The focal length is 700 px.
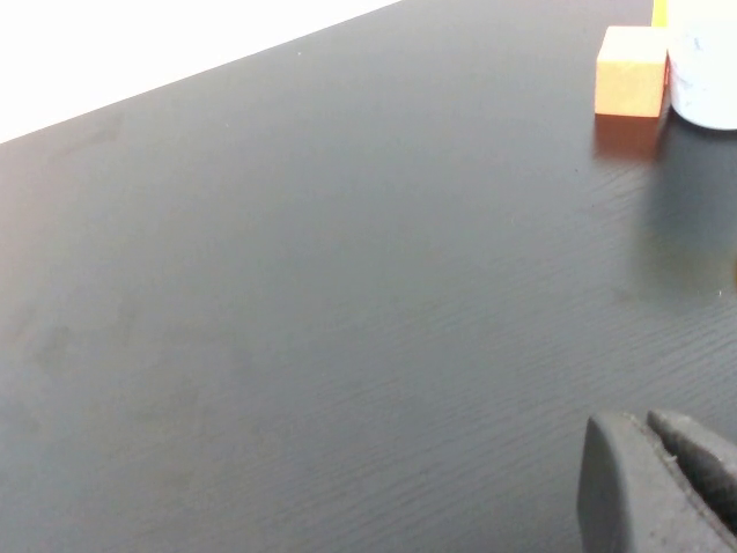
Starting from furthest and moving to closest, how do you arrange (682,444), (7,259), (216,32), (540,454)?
(216,32) > (7,259) > (540,454) > (682,444)

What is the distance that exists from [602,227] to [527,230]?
3.7cm

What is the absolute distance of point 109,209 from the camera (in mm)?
464

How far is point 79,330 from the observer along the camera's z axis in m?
0.38

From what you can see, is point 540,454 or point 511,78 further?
point 511,78

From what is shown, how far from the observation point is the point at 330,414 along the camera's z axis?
12.25 inches

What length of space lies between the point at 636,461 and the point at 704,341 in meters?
0.23

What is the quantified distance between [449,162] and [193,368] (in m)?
0.20

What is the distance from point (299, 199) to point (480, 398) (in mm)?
187

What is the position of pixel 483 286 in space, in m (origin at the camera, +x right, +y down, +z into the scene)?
(0.057, 0.005, 0.348)

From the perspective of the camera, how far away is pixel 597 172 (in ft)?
1.29

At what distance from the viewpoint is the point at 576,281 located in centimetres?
33.9

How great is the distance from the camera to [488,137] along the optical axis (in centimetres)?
44.0

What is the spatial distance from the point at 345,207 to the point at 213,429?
15.8cm

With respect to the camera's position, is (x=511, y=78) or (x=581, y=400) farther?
(x=511, y=78)

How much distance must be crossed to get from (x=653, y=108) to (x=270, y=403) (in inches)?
11.03

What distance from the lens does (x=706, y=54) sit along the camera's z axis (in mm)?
377

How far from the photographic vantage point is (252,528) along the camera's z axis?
11.03 inches

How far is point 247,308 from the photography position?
1.216 ft

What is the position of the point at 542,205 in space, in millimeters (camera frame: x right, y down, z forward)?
(94, -39, 384)

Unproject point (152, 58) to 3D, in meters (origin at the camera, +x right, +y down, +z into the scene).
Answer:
(-0.175, -0.177, 0.576)

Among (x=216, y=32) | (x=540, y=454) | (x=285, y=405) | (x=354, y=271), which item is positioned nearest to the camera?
(x=540, y=454)

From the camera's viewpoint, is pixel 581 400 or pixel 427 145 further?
pixel 427 145
